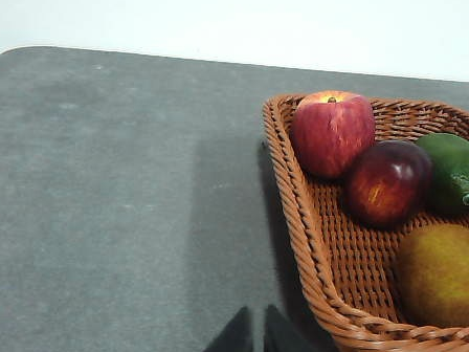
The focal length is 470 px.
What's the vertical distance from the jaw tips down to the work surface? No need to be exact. 11cm
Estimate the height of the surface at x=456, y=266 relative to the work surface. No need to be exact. 5cm
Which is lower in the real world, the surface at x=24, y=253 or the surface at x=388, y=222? The surface at x=24, y=253
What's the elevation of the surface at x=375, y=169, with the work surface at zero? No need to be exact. 6cm
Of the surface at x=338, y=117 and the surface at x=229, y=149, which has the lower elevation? The surface at x=229, y=149
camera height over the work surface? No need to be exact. 21cm
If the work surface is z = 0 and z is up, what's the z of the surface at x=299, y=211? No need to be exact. 6cm
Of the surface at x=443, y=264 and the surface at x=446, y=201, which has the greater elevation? The surface at x=443, y=264
